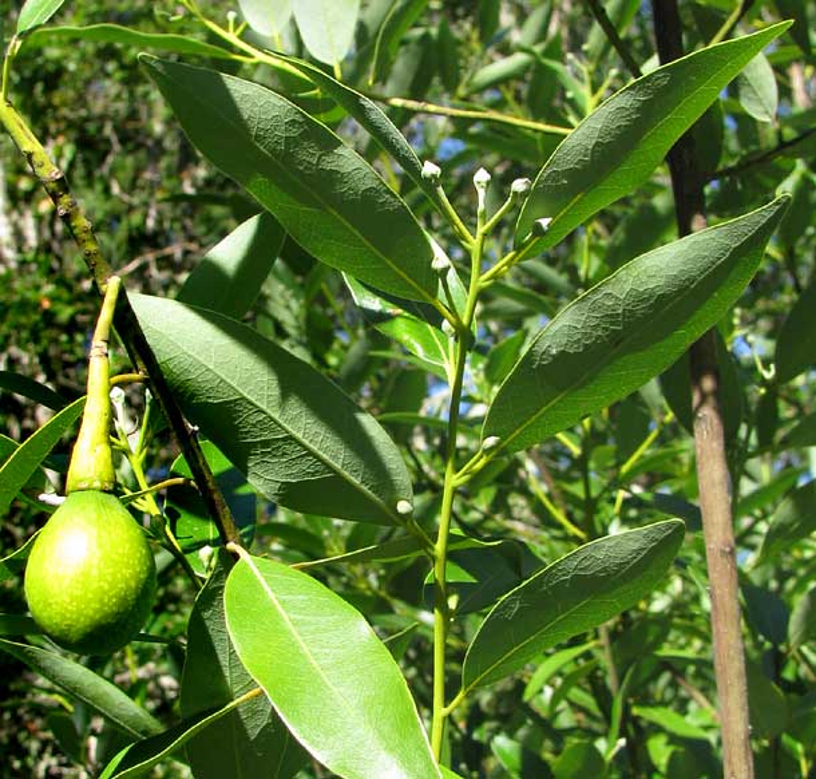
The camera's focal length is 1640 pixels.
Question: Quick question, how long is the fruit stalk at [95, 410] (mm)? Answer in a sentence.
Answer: The overall length of the fruit stalk at [95, 410] works out to 32mm.

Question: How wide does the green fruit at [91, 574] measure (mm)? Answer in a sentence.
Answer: The real-world width of the green fruit at [91, 574] is close to 19mm.

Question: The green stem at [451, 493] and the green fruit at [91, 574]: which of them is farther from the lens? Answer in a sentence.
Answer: Comparing the green stem at [451, 493] with the green fruit at [91, 574], the object at greater depth is the green stem.

